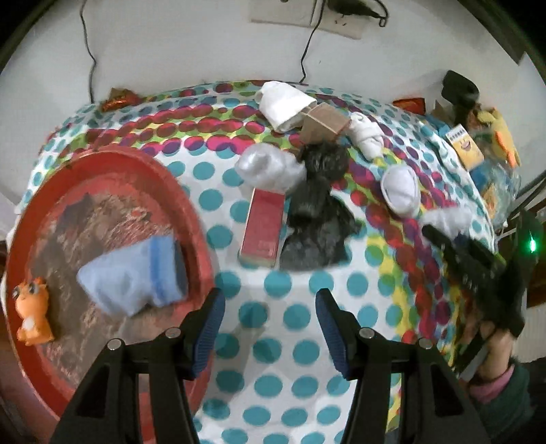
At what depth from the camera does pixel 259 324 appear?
0.165 metres

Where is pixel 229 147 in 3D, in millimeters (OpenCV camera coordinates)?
(-45, -101, 222)

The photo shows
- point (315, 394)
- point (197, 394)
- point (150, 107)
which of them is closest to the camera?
point (197, 394)

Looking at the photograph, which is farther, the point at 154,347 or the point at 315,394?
the point at 315,394

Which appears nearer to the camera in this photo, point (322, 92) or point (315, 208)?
point (315, 208)

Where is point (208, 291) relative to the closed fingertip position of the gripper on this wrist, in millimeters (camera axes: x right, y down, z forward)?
(-41, 2, 2)

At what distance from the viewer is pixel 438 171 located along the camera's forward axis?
251 mm

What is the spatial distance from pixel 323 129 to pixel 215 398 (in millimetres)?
281

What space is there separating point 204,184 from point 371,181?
193 millimetres

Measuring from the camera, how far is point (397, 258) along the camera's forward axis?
0.649ft

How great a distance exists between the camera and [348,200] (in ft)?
0.705

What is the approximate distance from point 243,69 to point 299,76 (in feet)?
0.306

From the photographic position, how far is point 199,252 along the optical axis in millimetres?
141

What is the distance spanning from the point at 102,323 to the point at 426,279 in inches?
13.94

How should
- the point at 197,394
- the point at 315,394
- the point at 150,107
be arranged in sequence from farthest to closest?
the point at 150,107 → the point at 315,394 → the point at 197,394

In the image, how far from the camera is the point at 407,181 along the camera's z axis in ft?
0.604

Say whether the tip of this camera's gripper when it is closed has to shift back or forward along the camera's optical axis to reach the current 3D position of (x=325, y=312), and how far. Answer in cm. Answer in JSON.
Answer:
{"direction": "back", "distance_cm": 3.4}

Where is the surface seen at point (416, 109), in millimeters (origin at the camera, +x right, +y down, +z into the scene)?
(315, -270, 304)

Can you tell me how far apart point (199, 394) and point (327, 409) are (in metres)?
0.119

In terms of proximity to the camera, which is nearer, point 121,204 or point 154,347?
point 154,347

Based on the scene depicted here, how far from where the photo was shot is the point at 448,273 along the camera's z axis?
197 mm

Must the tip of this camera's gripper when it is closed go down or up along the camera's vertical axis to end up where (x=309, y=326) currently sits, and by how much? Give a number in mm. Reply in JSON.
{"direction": "down", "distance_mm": 44}

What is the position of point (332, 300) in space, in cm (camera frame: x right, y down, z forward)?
(3.3, 3.3, 10.1)

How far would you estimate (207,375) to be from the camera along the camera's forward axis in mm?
114

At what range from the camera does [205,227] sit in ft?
0.617

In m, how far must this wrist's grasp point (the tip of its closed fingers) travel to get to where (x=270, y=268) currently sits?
0.051

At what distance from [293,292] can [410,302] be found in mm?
134
